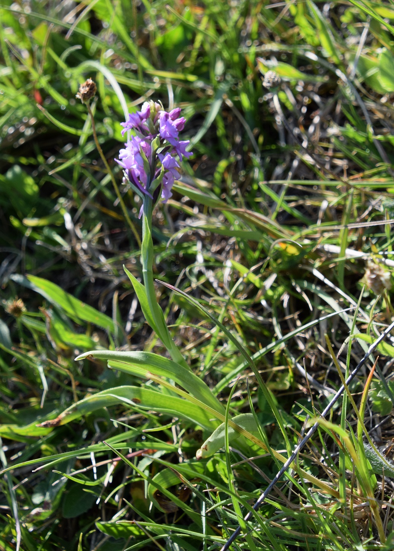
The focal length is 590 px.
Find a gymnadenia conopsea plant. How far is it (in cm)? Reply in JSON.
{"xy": [153, 187], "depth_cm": 22.7}
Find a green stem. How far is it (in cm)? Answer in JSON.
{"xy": [151, 284], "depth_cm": 23.0}
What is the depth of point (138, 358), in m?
0.219
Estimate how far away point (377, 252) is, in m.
0.274
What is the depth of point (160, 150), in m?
0.234
